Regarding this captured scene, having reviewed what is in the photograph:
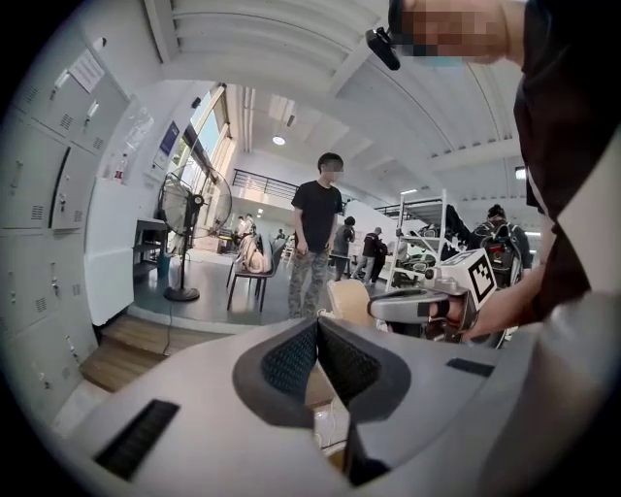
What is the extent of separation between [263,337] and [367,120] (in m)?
2.277

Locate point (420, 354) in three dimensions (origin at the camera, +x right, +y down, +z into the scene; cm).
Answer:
(5.2, 5.4, 5.3)

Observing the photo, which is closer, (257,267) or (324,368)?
(324,368)

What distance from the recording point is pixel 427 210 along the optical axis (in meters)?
1.663

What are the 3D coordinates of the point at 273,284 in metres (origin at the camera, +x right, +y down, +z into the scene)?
(-0.758, 0.724, 2.547)

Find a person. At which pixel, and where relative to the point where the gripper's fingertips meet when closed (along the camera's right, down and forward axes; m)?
(315, 232), offset (-0.001, -0.178, 1.346)

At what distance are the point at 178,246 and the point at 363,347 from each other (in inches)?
143.46

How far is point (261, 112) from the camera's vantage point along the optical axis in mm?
3968

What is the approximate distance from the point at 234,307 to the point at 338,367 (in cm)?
174.6

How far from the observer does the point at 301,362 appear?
0.253 ft

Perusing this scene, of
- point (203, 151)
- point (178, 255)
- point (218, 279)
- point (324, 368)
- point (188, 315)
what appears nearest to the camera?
point (324, 368)

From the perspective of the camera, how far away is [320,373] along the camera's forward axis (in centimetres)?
98.2

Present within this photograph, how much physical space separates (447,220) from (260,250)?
83.17 inches

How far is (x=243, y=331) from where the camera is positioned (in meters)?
1.165

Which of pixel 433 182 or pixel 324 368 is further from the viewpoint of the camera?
pixel 433 182

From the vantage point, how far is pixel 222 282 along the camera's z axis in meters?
2.040

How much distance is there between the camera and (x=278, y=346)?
0.212 ft

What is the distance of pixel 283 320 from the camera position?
142.5cm

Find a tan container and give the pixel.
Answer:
[347,296]
